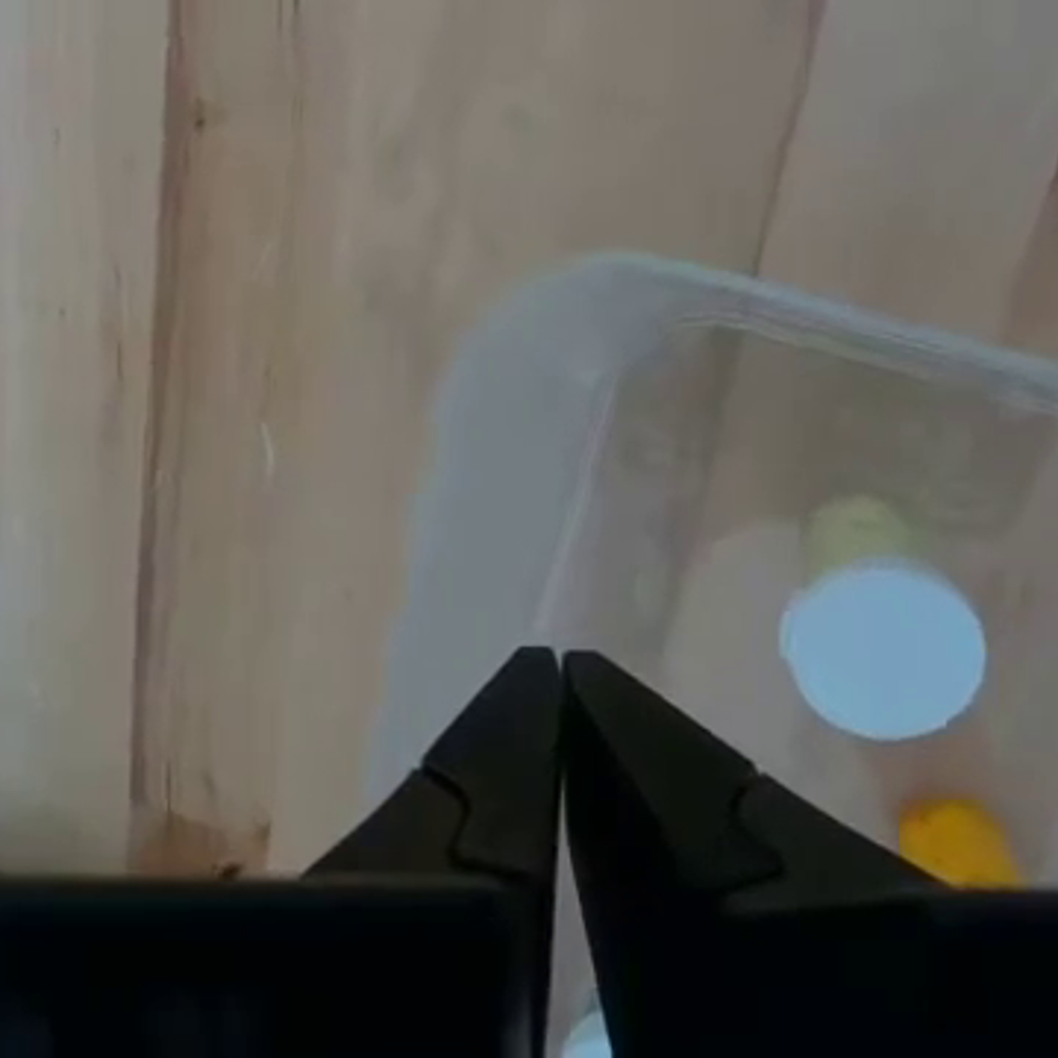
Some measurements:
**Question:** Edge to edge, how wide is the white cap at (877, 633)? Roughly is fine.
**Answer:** Approximately 1 inch.

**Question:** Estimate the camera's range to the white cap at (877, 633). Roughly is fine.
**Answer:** Approximately 5 inches.

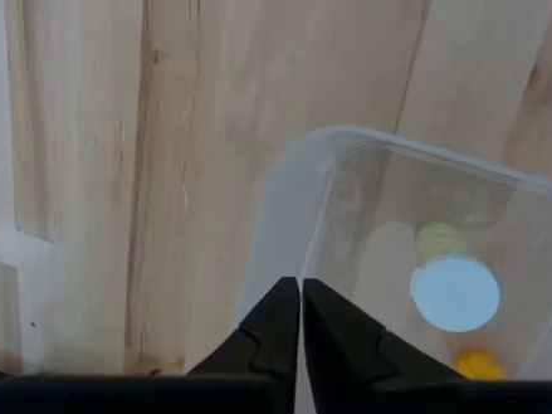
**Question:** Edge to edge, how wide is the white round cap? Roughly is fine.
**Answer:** Approximately 1 inch.

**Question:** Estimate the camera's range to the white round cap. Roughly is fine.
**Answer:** Approximately 5 inches.

